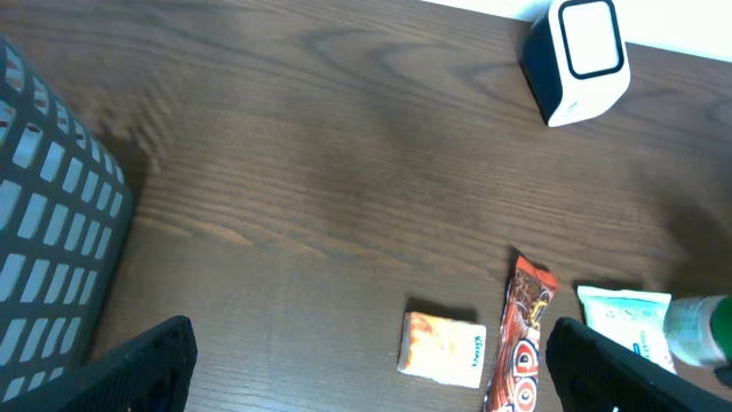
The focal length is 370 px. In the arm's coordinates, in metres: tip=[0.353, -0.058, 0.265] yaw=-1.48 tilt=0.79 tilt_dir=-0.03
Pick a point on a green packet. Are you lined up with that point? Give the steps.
Green packet: at (623, 313)
Where the gripper would land if lowered straight down: (329, 333)
Gap right in the image: about 0.287 m
Gap up in the image: about 0.022 m
Image right, in the arm's axes = (cos(yaw), sin(yaw)) = (cos(-1.48), sin(-1.48)) = (0.091, -0.996)
Image up, in the arm's axes = (-sin(yaw), cos(yaw)) = (0.996, 0.091)
Move = gap right * image right + gap up * image up = 0.287 * (0.091, -0.996) + 0.022 * (0.996, 0.091) = (0.048, -0.284) m
New position = tip + move = (0.353, -0.058) + (0.048, -0.284) = (0.401, -0.342) m
Distance to move = sqrt(0.048^2 + (-0.284)^2) = 0.288 m
Lined up (within 0.02 m)? 0.288 >= 0.02, so no
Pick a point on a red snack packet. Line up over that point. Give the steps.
Red snack packet: at (532, 286)
Where the gripper would land if lowered straight down: (329, 333)
Gap right in the image: about 0.192 m
Gap up in the image: about 0.046 m
Image right, in the arm's axes = (cos(yaw), sin(yaw)) = (cos(-1.48), sin(-1.48)) = (0.091, -0.996)
Image up, in the arm's axes = (-sin(yaw), cos(yaw)) = (0.996, 0.091)
Move = gap right * image right + gap up * image up = 0.192 * (0.091, -0.996) + 0.046 * (0.996, 0.091) = (0.063, -0.187) m
New position = tip + move = (0.353, -0.058) + (0.063, -0.187) = (0.416, -0.245) m
Distance to move = sqrt(0.063^2 + (-0.187)^2) = 0.197 m
Already lined up (within 0.02 m)? 0.197 >= 0.02, so no
